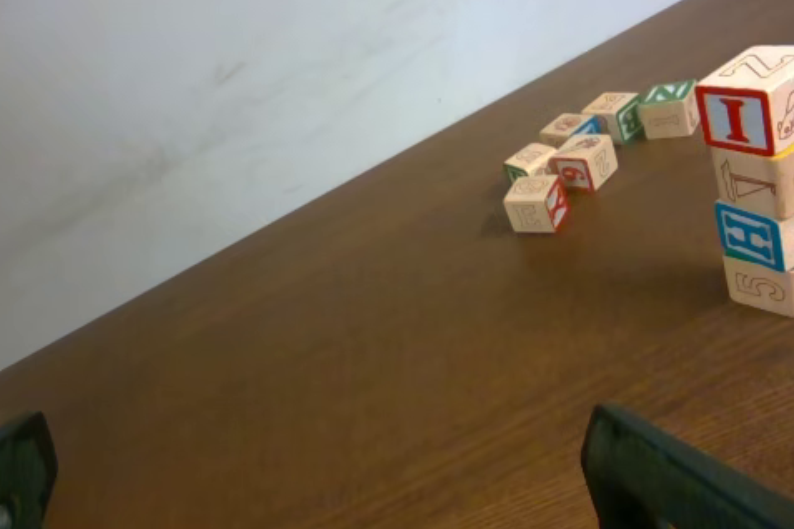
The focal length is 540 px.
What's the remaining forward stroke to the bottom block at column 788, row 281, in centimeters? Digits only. 13.9
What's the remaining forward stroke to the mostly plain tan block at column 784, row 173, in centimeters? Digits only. 13.2
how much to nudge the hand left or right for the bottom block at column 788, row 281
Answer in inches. right 8.3
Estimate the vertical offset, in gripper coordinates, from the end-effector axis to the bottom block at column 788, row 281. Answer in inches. down 1.9
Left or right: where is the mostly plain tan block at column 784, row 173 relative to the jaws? right
